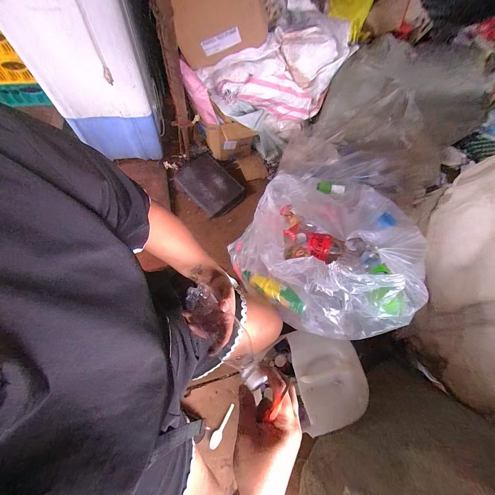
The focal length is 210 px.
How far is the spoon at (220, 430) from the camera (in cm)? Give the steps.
Edges: (231, 403), (213, 450)
True size across the line of sight: about 18.3 cm
Size in pixels = sqrt((231 - 213)^2 + (450 - 403)^2) = 50 px
Distance from the camera = focal length * true size / size in pixels = 210 * 18.3 / 50 = 76.9 cm
